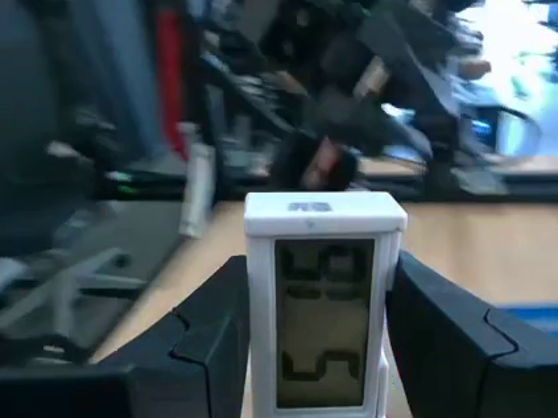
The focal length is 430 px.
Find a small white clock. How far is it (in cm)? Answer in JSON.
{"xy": [322, 235], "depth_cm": 9.4}
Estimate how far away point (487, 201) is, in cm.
63.0
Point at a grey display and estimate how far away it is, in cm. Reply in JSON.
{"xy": [322, 276], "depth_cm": 9.9}
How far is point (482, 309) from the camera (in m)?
0.074
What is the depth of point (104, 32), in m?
2.826
